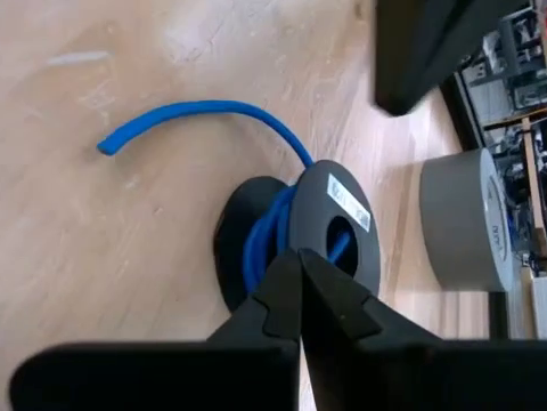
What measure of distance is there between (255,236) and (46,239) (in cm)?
7.0

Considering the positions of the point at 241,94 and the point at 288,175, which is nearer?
the point at 241,94

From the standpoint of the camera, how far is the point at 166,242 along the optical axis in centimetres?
12.5

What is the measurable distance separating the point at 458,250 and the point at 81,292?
0.998 ft

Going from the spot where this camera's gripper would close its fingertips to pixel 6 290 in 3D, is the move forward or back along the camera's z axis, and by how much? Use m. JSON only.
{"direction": "back", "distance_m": 0.022}

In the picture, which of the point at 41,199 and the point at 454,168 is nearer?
the point at 41,199

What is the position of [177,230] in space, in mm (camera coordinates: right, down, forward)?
(-34, 9, 129)

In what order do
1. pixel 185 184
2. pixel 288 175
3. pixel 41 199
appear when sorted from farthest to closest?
pixel 288 175 > pixel 185 184 > pixel 41 199

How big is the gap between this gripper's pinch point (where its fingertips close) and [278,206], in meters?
0.035

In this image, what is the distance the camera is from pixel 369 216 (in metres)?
0.164

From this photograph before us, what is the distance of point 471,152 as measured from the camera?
356 mm

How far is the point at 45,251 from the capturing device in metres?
0.095

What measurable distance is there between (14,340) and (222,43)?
131mm

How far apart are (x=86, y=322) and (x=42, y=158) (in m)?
0.047

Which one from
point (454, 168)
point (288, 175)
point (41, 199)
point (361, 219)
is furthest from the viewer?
point (454, 168)

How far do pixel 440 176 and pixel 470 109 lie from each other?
202 mm

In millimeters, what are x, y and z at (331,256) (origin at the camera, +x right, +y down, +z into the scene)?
(22, 20, 144)

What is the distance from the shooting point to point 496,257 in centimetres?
31.6

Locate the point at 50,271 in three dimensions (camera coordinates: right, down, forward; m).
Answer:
(-0.060, 0.018, 0.096)

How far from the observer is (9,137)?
0.092m

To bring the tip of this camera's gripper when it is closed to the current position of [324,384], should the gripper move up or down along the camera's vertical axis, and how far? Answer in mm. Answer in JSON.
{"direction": "down", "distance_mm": 18}

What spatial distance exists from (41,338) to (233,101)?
106mm

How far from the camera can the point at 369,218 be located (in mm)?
163

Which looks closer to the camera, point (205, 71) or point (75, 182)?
point (75, 182)

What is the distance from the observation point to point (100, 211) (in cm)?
10.8

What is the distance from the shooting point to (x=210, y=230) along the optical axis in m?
0.141

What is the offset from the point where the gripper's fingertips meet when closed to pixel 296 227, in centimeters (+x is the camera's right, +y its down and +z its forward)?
(0.1, -1.1, 1.6)
